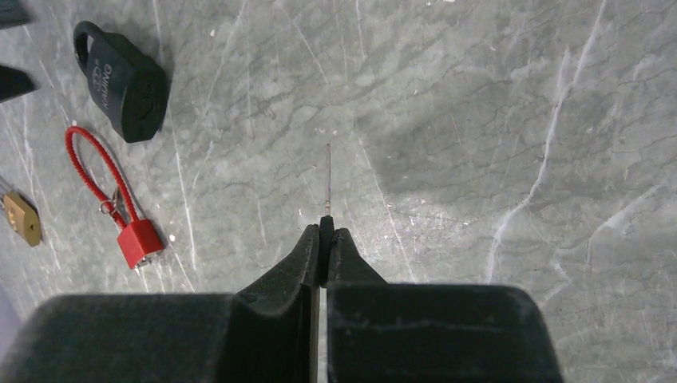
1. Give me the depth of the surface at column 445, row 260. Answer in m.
0.172m from the camera.
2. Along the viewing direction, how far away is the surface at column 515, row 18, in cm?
Close to 12.8cm.
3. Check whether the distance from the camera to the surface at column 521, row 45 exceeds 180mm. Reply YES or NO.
NO
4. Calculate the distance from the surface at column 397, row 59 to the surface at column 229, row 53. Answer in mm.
Just about 102mm.
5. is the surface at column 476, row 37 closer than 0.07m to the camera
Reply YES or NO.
NO
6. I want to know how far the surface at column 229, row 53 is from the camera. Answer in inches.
I'd estimate 7.8in.
